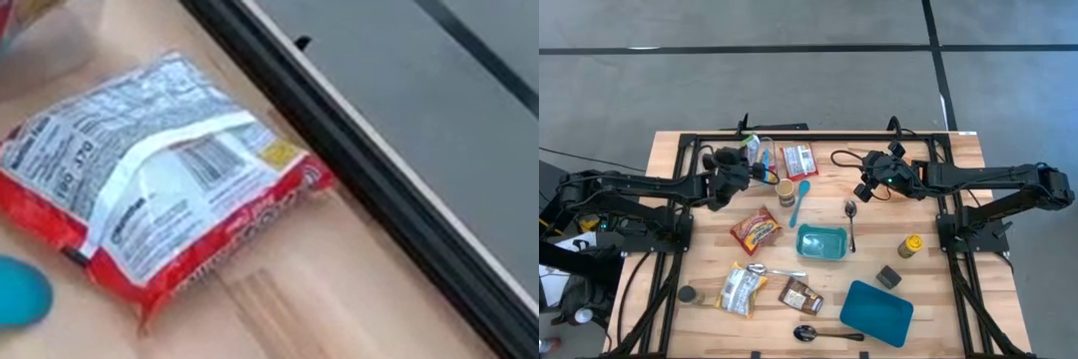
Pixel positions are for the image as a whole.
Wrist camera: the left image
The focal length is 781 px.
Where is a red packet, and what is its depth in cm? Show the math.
Location: (142, 180)
Opposite edges: (81, 94), (208, 269)
Apparent size = √((208 - 81)² + (269 - 94)²) = 216 px
True size ≈ 10.0 cm
Depth = focal length × true size / apparent size = 781 × 10.0 / 216 = 36.2 cm
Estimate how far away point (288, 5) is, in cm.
200.7
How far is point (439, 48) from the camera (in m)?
2.083
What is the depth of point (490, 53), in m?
2.138
